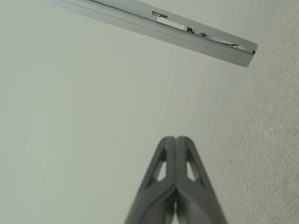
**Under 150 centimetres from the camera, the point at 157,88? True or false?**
true

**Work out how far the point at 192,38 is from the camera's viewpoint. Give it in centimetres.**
67.3 centimetres

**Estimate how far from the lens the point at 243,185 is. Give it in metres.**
0.282 metres

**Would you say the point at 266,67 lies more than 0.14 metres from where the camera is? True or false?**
true

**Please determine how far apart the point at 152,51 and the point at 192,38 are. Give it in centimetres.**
10.3 centimetres

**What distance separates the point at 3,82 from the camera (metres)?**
0.774 metres

